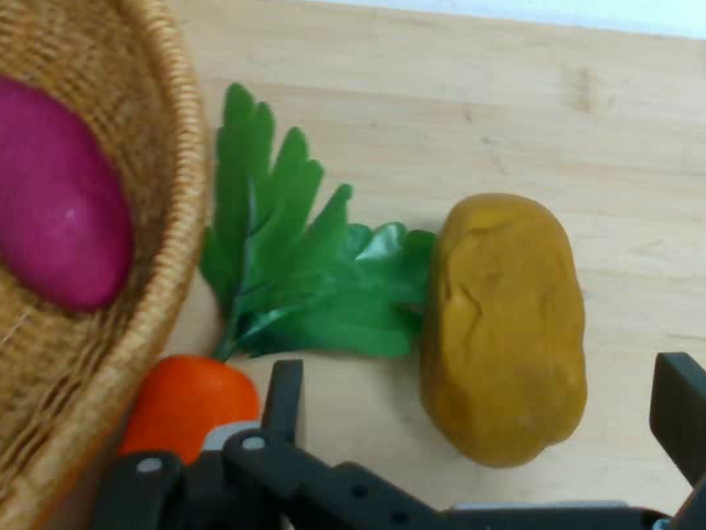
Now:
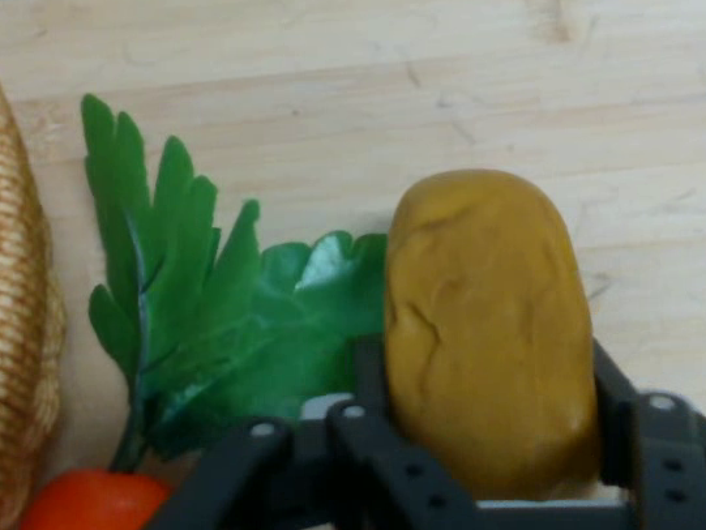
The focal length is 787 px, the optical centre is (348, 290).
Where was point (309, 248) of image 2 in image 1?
[372, 231]
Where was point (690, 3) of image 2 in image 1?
[685, 101]
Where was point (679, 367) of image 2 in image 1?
[626, 366]
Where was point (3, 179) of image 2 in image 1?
[197, 136]
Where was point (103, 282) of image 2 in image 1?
[211, 225]
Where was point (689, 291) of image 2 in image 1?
[644, 314]
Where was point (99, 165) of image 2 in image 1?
[232, 136]
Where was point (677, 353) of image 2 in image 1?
[627, 356]
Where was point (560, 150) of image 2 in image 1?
[568, 193]
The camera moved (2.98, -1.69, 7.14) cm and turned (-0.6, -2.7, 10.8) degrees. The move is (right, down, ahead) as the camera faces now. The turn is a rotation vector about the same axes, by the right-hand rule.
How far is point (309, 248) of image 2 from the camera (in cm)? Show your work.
In image 1: (372, 231)
Lens distortion: small
Corrected for the turn = (372, 231) rotated by (0.6, 2.7, -10.8) degrees = (397, 216)
Parallax in x = 397 - 309 = 88 px
Pixels from centre = 397 - 348 = 49 px
Depth = (focal length · move right - pixels from centre · move ahead) / parallax = (787 · 2.98 - 49 · 7.14) / 88 = (2345.26 - 349.86) / 88 = 1995.4 / 88 = 22.7 cm
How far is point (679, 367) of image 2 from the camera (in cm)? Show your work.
In image 1: (626, 366)
Lens distortion: small
Corrected for the turn = (626, 366) rotated by (0.6, 2.7, -10.8) degrees = (677, 301)
Parallax in y = 301 - 367 = -66 px
Pixels from centre = 301 - 290 = 11 px
Depth = (focal length · move down - pixels from centre · move ahead) / parallax = (787 · (-1.69) - 11 · 7.14) / (-66) = (-1330.03 - 78.54) / (-66) = -1408.57 / (-66) = 21.3 cm
